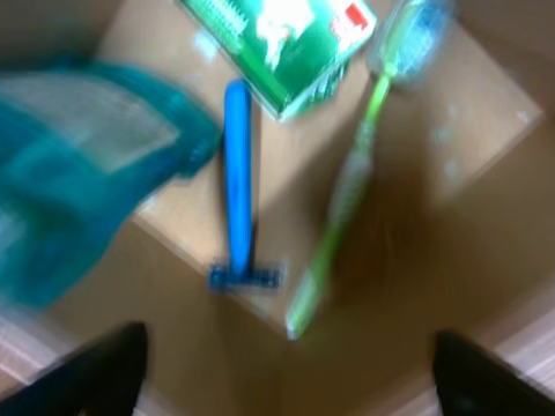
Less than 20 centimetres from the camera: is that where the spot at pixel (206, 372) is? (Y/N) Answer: Y
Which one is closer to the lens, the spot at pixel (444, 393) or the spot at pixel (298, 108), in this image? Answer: The spot at pixel (444, 393)
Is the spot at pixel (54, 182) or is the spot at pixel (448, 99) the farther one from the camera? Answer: The spot at pixel (448, 99)
